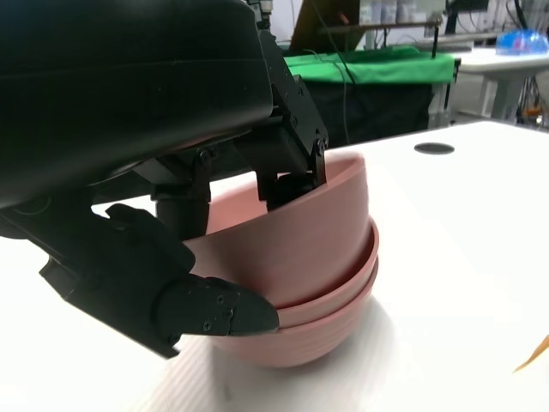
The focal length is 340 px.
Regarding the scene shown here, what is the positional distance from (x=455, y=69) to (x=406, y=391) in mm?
907

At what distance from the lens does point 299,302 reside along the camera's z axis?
0.511 feet

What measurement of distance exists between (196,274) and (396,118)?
0.865 m

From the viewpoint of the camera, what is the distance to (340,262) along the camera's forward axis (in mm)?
162

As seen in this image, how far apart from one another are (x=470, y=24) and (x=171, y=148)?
3.154 meters

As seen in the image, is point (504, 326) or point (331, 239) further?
point (504, 326)

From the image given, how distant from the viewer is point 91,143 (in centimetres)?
6.0

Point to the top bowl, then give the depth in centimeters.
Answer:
[317,233], 14.4 centimeters

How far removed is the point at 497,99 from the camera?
109.6cm

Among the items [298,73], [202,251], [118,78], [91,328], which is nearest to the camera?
[118,78]

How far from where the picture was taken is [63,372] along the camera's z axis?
0.208m

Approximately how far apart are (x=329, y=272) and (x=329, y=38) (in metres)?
0.969

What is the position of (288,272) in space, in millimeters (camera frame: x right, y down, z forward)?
(4, 29, 146)

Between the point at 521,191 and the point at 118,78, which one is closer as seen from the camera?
the point at 118,78

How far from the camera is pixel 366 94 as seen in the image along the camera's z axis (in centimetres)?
83.8

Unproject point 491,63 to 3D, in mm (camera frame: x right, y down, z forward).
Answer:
(578, -386, 915)

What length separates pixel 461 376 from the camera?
0.623 feet

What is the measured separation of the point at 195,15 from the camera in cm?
7.3
